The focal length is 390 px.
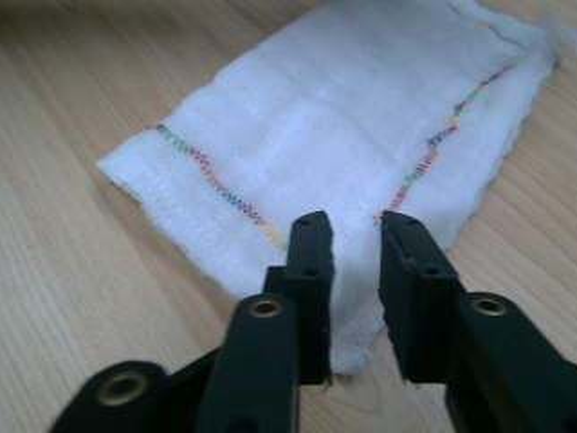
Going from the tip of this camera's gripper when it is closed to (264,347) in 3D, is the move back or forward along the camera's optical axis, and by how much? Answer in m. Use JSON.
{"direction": "back", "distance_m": 0.050}

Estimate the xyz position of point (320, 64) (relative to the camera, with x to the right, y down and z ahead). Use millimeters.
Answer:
(18, -85, 218)

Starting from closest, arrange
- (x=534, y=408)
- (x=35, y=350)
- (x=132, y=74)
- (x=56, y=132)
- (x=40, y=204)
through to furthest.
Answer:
(x=534, y=408) → (x=35, y=350) → (x=40, y=204) → (x=56, y=132) → (x=132, y=74)

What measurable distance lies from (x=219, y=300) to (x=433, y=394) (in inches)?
3.39

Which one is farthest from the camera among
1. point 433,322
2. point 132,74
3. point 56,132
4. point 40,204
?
point 132,74

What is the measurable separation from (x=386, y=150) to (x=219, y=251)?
0.09 metres

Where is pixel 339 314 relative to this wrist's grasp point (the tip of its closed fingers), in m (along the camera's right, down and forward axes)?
(-0.001, 0.024, 0.016)

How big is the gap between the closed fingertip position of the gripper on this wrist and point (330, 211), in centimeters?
5.2

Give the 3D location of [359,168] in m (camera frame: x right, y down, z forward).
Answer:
(0.033, -0.022, 0.178)

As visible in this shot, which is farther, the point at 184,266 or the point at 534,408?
the point at 184,266

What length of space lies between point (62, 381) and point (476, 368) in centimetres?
13.0

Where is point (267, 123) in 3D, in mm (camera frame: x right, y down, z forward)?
(-9, -45, 190)

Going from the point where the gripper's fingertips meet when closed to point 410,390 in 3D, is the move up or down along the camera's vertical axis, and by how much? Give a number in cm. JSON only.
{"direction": "down", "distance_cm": 5.4}

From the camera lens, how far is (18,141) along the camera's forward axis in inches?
7.19

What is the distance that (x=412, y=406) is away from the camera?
0.441ft

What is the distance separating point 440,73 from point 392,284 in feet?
0.61

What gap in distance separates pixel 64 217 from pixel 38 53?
0.346ft

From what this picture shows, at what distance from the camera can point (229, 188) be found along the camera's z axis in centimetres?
17.0

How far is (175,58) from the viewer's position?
0.22 meters

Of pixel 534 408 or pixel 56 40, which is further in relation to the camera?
pixel 56 40

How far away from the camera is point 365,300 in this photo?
0.14 m

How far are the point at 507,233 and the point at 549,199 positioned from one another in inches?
1.44

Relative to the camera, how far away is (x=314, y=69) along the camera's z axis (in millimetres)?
215

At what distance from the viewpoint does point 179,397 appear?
0.06m

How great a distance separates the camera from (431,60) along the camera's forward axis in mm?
230

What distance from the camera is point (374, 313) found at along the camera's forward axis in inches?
5.40
